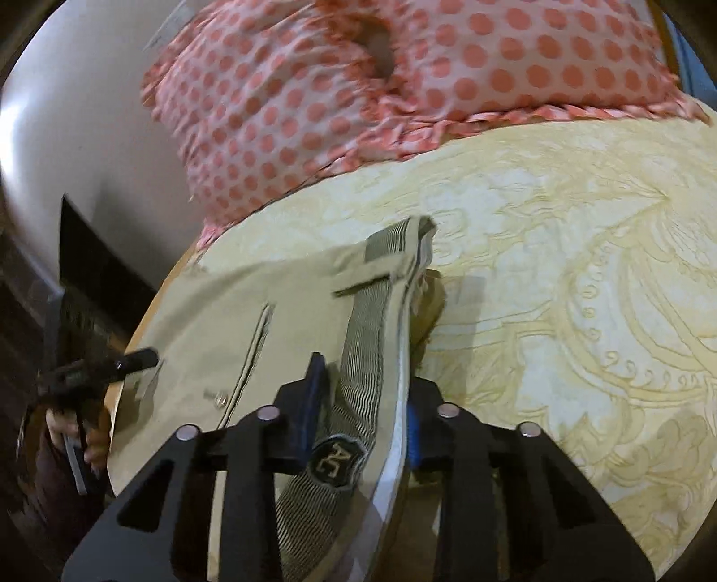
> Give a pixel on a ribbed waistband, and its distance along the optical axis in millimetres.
(x=368, y=340), 113 mm
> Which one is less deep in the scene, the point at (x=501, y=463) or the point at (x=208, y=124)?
point at (x=501, y=463)
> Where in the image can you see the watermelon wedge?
not in view
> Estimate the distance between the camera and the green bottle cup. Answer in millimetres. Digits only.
not in this picture
